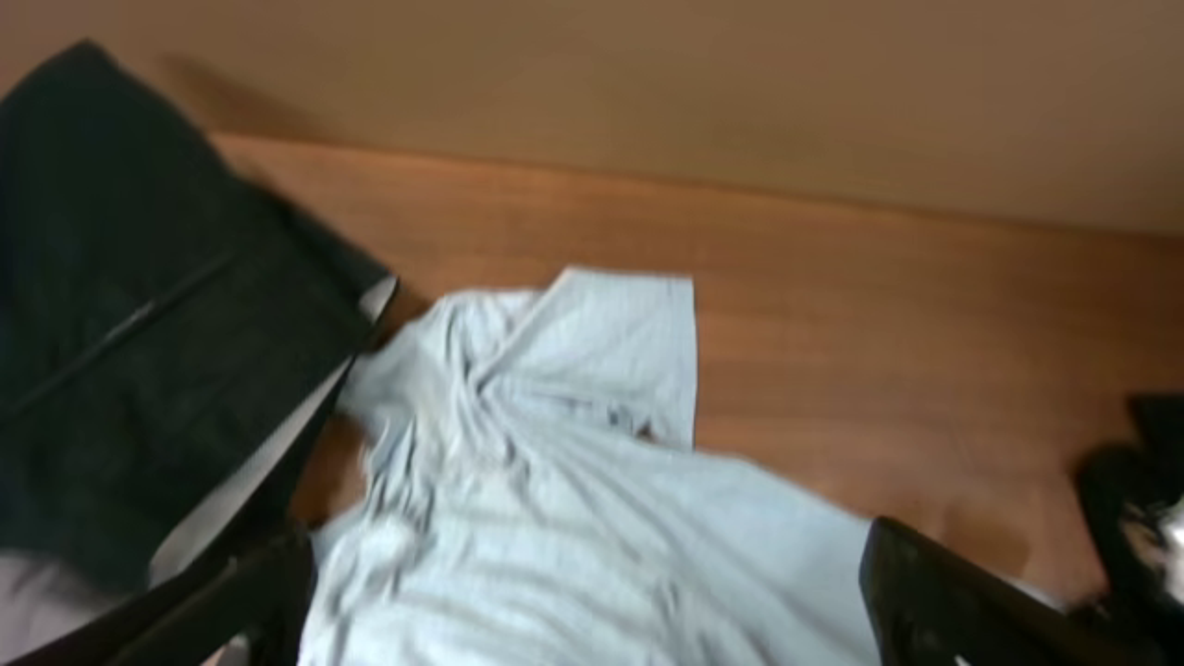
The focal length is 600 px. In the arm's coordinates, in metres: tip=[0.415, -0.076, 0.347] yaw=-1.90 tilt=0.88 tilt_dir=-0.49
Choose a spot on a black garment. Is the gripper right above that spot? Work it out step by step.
Black garment: pixel (182, 320)
Spot straight below the gripper: (494, 583)
Gap right in the image ~ -0.191 m
Gap up in the image ~ 0.135 m
Image right, in the arm's axes = (cos(yaw), sin(yaw)) = (cos(-1.90), sin(-1.90)) = (-0.323, -0.946)
Image up, in the arm's axes = (-sin(yaw), cos(yaw)) = (0.946, -0.323)
Move = gap right * image right + gap up * image up = -0.191 * (-0.323, -0.946) + 0.135 * (0.946, -0.323) = (0.189, 0.137) m
New position = tip + move = (0.415, -0.076) + (0.189, 0.137) = (0.604, 0.061) m
Length of the move = sqrt(0.189**2 + 0.137**2) = 0.233 m
Lined up (within 0.02 m)? 0.233 >= 0.02, so no
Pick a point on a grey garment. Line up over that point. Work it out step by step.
Grey garment: pixel (552, 539)
Spot straight below the gripper: (494, 583)
Gap right in the image ~ 0.040 m
Gap up in the image ~ 0.031 m
Image right, in the arm's axes = (cos(yaw), sin(yaw)) = (cos(-1.90), sin(-1.90)) = (-0.323, -0.946)
Image up, in the arm's axes = (-sin(yaw), cos(yaw)) = (0.946, -0.323)
Move = gap right * image right + gap up * image up = 0.040 * (-0.323, -0.946) + 0.031 * (0.946, -0.323) = (0.016, -0.048) m
New position = tip + move = (0.415, -0.076) + (0.016, -0.048) = (0.431, -0.124) m
Length of the move = sqrt(0.016**2 + (-0.048)**2) = 0.051 m
Lined up already (within 0.02 m)? 0.051 >= 0.02, so no
